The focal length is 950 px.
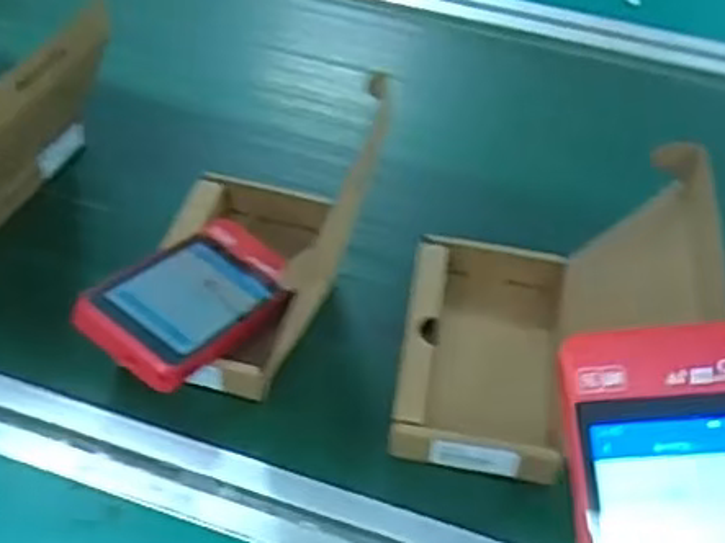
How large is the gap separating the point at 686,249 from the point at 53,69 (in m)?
0.342

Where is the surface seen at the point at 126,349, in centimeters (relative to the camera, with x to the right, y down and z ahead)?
(-11.2, 3.7, 44.4)

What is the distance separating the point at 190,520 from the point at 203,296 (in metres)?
0.113

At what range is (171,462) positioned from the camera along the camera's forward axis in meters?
0.467

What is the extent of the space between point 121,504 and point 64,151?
263 mm

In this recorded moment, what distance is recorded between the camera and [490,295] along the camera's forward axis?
55.8 cm

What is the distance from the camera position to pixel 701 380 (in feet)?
1.005

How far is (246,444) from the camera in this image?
0.483 m

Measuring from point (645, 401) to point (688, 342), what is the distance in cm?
2.6

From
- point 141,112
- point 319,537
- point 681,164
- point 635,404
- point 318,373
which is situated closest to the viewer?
point 635,404

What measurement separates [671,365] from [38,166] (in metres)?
0.421

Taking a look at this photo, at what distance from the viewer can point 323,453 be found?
1.579 ft

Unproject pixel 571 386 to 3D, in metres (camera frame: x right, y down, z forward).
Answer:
(0.068, 0.038, 0.312)

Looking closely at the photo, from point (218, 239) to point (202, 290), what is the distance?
5.0 cm

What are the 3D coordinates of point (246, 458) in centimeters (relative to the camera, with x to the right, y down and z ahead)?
(-5.8, 9.4, 47.4)

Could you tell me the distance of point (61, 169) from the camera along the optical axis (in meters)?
0.608

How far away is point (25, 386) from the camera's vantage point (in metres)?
0.498

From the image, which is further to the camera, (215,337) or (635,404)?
(215,337)

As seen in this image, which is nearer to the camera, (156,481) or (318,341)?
(156,481)

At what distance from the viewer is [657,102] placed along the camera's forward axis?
0.974m

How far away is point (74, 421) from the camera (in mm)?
484

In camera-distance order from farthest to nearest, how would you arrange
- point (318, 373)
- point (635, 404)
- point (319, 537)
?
point (318, 373) > point (319, 537) > point (635, 404)

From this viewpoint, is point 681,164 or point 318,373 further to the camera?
point 318,373
